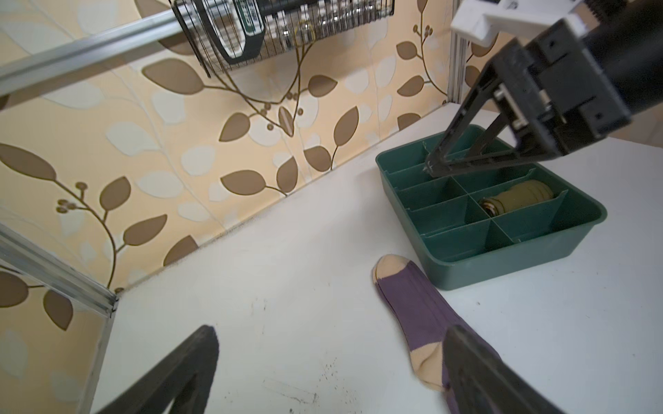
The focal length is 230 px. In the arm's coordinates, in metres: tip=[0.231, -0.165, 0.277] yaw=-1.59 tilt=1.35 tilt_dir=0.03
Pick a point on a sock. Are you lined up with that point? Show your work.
Sock: at (424, 314)
Where the gripper would land if lowered straight down: below the picture
Error right in the picture ≈ 0.083 m
Error up in the picture ≈ 0.126 m
Picture right, in the arm's axes = (cos(yaw), sin(yaw)) = (cos(-1.59), sin(-1.59)) = (-0.019, -1.000)
Picture up, in the arm's axes = (-sin(yaw), cos(yaw)) = (1.000, -0.019)
Move = error right * picture right + error up * picture up = 0.083 * (-0.019, -1.000) + 0.126 * (1.000, -0.019) = (0.124, -0.085) m
Target = tip + move = (0.231, -0.165) + (0.124, -0.085) = (0.355, -0.250) m
Distance to move = sqrt(0.124^2 + (-0.085)^2) = 0.150 m
Lined up (within 0.02 m)? 0.150 >= 0.02, so no
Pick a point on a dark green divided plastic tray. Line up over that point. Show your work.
Dark green divided plastic tray: at (470, 247)
Where the gripper would land if lowered straight down: below the picture
Error right in the picture ≈ 0.184 m
Error up in the picture ≈ 0.213 m
Picture right, in the arm's axes = (cos(yaw), sin(yaw)) = (cos(-1.59), sin(-1.59)) = (-0.019, -1.000)
Picture up, in the arm's axes = (-sin(yaw), cos(yaw)) = (1.000, -0.019)
Move = error right * picture right + error up * picture up = 0.184 * (-0.019, -1.000) + 0.213 * (1.000, -0.019) = (0.210, -0.188) m
Target = tip + move = (0.231, -0.165) + (0.210, -0.188) = (0.441, -0.353) m
Distance to move = sqrt(0.210^2 + (-0.188)^2) = 0.282 m
Lined up already (within 0.02 m)? 0.282 >= 0.02, so no
